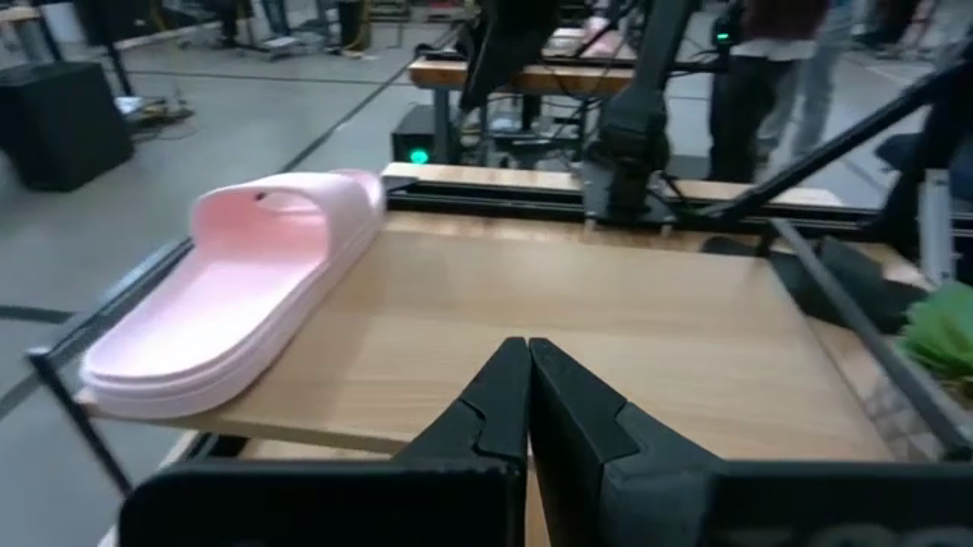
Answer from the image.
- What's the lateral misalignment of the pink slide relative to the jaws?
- Left: 15.4 centimetres.
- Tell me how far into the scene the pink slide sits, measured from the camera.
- Around 28.6 centimetres.
